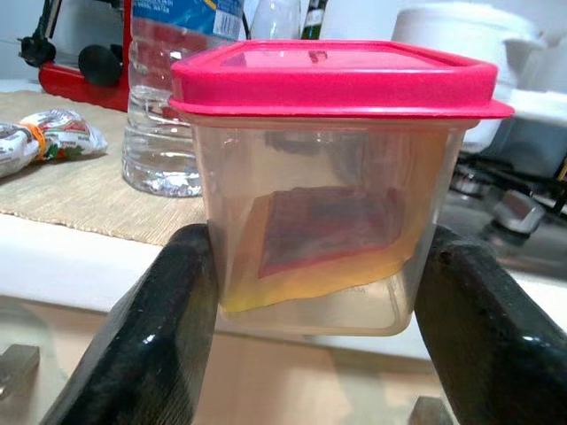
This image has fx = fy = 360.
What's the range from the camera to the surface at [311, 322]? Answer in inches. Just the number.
3.9
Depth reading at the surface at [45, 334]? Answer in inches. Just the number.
7.0
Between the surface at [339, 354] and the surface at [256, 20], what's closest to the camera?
surface at [339, 354]
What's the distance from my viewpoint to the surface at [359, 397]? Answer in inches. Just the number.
7.8
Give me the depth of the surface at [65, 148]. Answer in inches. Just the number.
9.7
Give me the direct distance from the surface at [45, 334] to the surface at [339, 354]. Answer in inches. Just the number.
5.9
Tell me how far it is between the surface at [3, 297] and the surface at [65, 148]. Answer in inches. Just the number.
4.7
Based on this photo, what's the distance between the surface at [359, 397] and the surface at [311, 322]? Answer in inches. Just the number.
5.1
